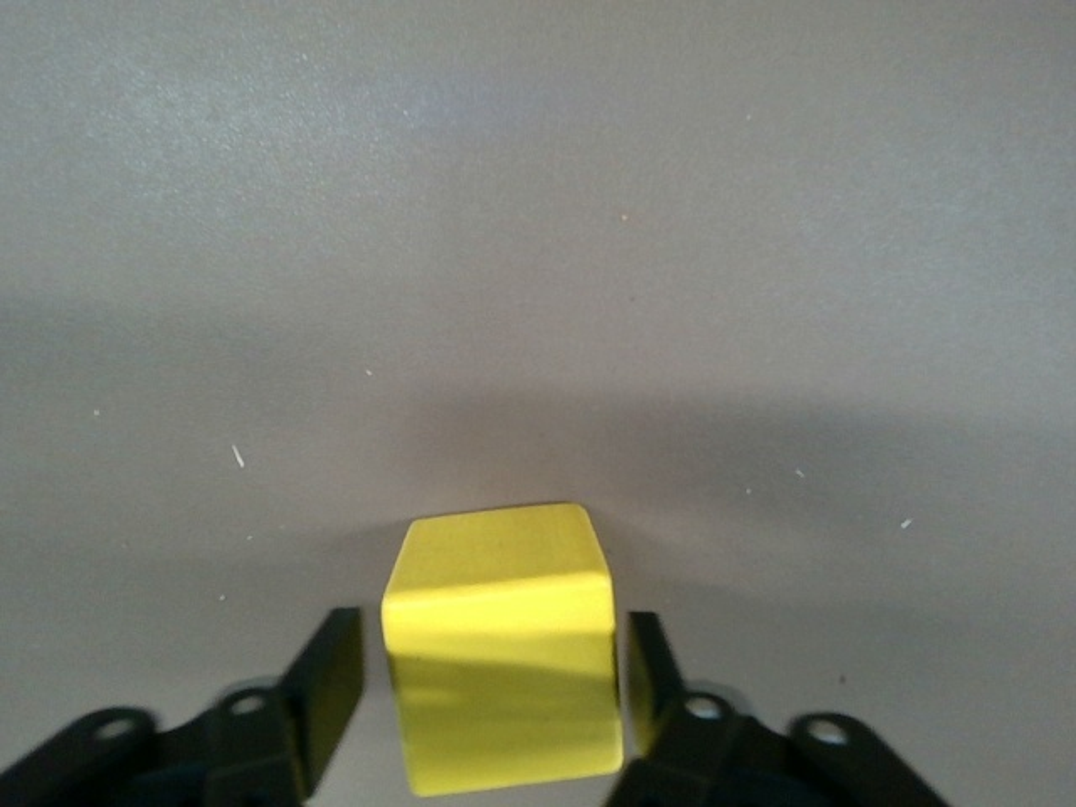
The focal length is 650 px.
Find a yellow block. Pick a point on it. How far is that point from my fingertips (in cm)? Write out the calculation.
Where the fingertips would meet: at (499, 643), depth ≈ 16.4 cm
Yellow block: at (498, 614), depth ≈ 13.7 cm
Forward = object depth − fingertip depth = 13.7 − 16.4 = -2.7 cm
Right of the fingertips ≈ 0.2 cm
Down from the fingertips ≈ -1.6 cm
Straight-line distance = √(forward² + right² + down²) = √((-2.7)² + 0.2² + (-1.6)²) = 3.1 cm
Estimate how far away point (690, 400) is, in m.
0.178
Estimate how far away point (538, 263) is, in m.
0.170
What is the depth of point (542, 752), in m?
0.142
